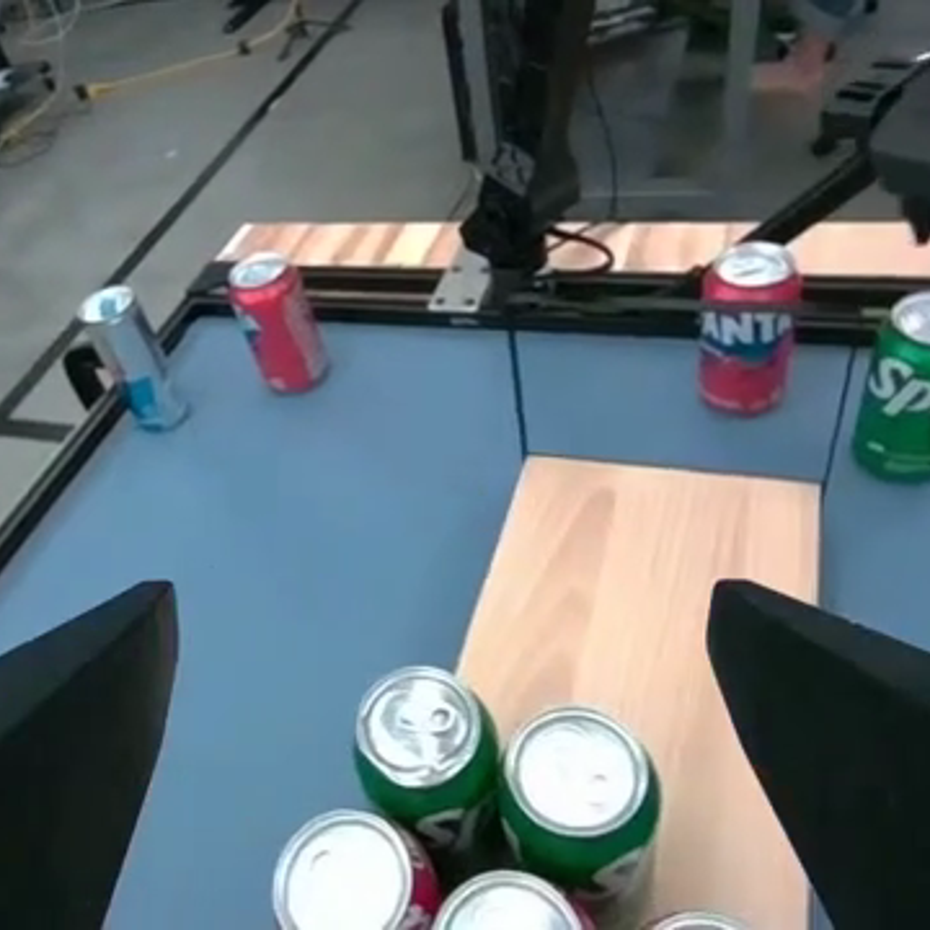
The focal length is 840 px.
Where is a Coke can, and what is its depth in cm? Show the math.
Pixel: (747, 347)
Endpoints: (746, 414), (755, 244)
Span in the image = √((755 − 746)² + (414 − 244)²) = 170 px
Actual span ≈ 13.1 cm
Distance = focal length × actual span ÷ span in the image = 840 × 13.1 ÷ 170 = 64.7 cm
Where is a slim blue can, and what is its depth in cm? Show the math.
Pixel: (120, 337)
Endpoints: (98, 291), (167, 429)
Span in the image = √((167 − 98)² + (429 − 291)²) = 154 px
Actual span ≈ 14.4 cm
Distance = focal length × actual span ÷ span in the image = 840 × 14.4 ÷ 154 = 78.5 cm
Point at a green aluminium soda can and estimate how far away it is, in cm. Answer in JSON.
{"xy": [424, 734], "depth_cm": 34.2}
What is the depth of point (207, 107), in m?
3.911
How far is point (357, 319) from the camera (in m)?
0.873
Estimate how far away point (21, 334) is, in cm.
280.7
